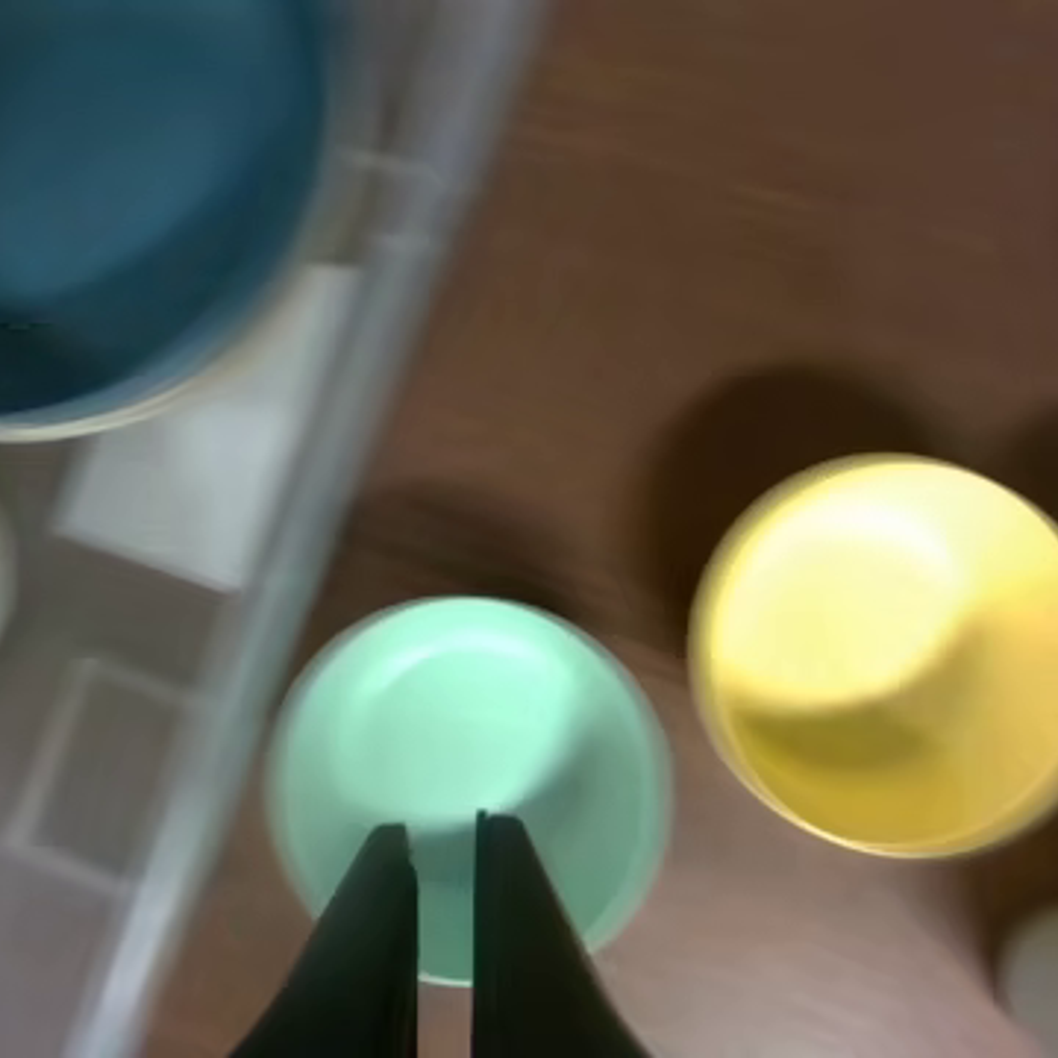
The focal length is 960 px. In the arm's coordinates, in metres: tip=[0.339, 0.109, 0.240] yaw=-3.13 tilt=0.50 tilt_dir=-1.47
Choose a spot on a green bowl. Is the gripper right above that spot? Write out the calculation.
Green bowl: at (465, 709)
Spot straight below the gripper: (457, 673)
Error right in the image ≈ 0.003 m
Error up in the image ≈ -0.013 m
Image right, in the arm's axes = (cos(yaw), sin(yaw)) = (cos(-3.13), sin(-3.13)) = (-1.000, -0.012)
Image up, in the arm's axes = (-sin(yaw), cos(yaw)) = (0.012, -1.000)
Move = error right × image right + error up × image up = 0.003 × (-1.000, -0.012) + (-0.013) × (0.012, -1.000) = (-0.003, 0.013) m
New position = tip + move = (0.339, 0.109) + (-0.003, 0.013) = (0.336, 0.122) m
Length of the move = √((-0.003)² + 0.013²) = 0.013 m
Lined up (within 0.02 m)? 0.013 < 0.02, so yes
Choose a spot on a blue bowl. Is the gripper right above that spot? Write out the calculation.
Blue bowl: at (22, 166)
Spot straight below the gripper: (457, 673)
Error right in the image ≈ -0.154 m
Error up in the image ≈ 0.178 m
Image right, in the arm's axes = (cos(yaw), sin(yaw)) = (cos(-3.13), sin(-3.13)) = (-1.000, -0.012)
Image up, in the arm's axes = (-sin(yaw), cos(yaw)) = (0.012, -1.000)
Move = error right × image right + error up × image up = -0.154 × (-1.000, -0.012) + 0.178 × (0.012, -1.000) = (0.156, -0.176) m
New position = tip + move = (0.339, 0.109) + (0.156, -0.176) = (0.495, -0.067) m
Length of the move = √(0.156² + (-0.176)²) = 0.235 m
Lined up (within 0.02 m)? 0.235 ≥ 0.02, so no
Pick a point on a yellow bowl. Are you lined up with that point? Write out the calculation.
Yellow bowl: at (903, 630)
Spot straight below the gripper: (457, 673)
Error right in the image ≈ 0.156 m
Error up in the image ≈ 0.016 m
Image right, in the arm's axes = (cos(yaw), sin(yaw)) = (cos(-3.13), sin(-3.13)) = (-1.000, -0.012)
Image up, in the arm's axes = (-sin(yaw), cos(yaw)) = (0.012, -1.000)
Move = error right × image right + error up × image up = 0.156 × (-1.000, -0.012) + 0.016 × (0.012, -1.000) = (-0.156, -0.018) m
New position = tip + move = (0.339, 0.109) + (-0.156, -0.018) = (0.183, 0.091) m
Length of the move = √((-0.156)² + (-0.018)²) = 0.157 m
Lined up (within 0.02 m)? 0.157 ≥ 0.02, so no
